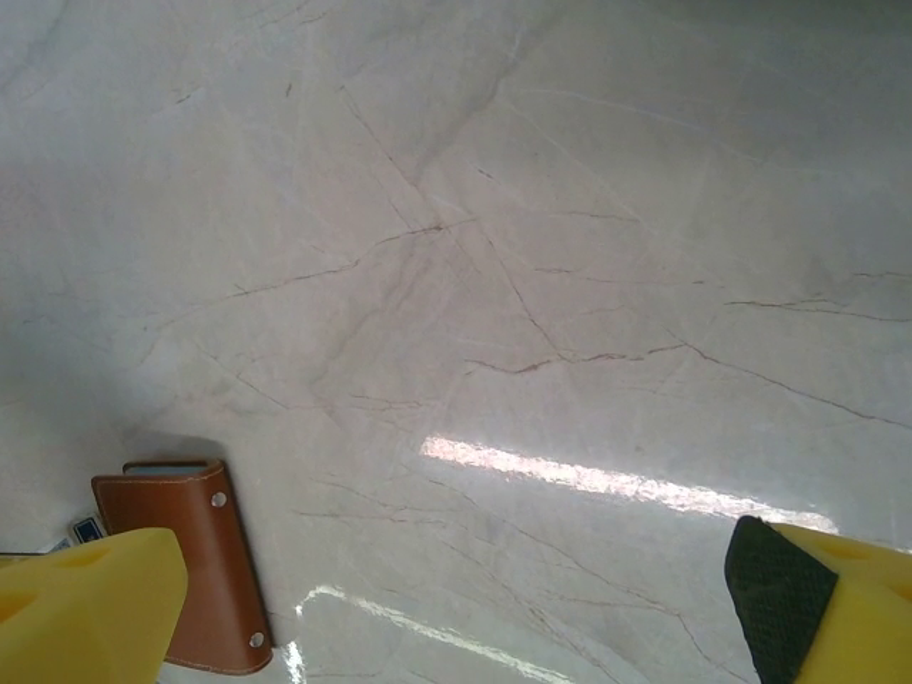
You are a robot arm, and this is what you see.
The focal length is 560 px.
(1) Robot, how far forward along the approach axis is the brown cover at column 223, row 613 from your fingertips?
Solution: Along where the gripper points, the separation between its tips and the brown cover at column 223, row 613 is 4 in.
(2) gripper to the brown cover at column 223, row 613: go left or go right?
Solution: The side of the gripper that the brown cover at column 223, row 613 is on is the left.
